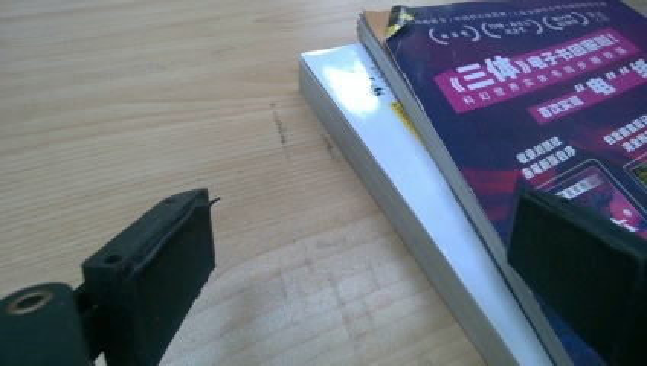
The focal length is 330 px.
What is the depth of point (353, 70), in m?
0.169
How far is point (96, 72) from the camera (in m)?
0.189
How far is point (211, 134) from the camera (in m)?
0.167
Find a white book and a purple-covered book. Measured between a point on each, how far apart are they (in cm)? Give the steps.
White book: at (348, 95), depth ≈ 15.9 cm
Purple-covered book: at (524, 70), depth ≈ 16.6 cm
Difference in the image plane ≈ 9.0 cm
Depth difference = 16.6 − 15.9 = 0.7 cm
Distance = √(difference in the image plane² + depth difference²) = √(9.0² + 0.7²) = 9.0 cm
